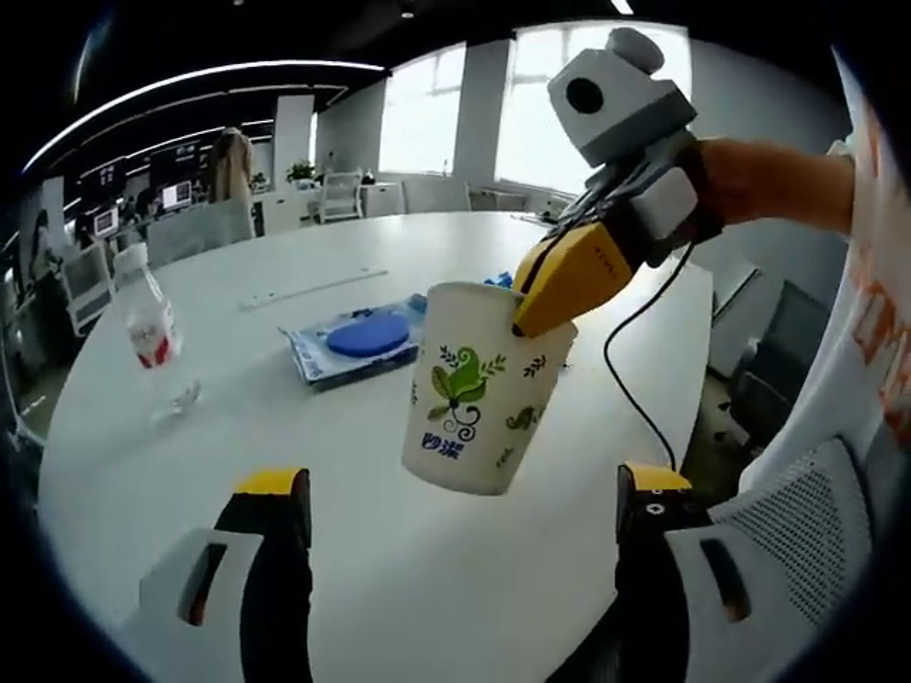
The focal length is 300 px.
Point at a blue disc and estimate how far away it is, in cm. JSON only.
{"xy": [367, 337], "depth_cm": 34.1}
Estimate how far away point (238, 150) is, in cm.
156.1
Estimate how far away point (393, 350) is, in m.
0.333
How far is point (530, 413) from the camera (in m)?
0.119
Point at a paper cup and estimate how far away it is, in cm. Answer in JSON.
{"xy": [486, 380], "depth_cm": 11.1}
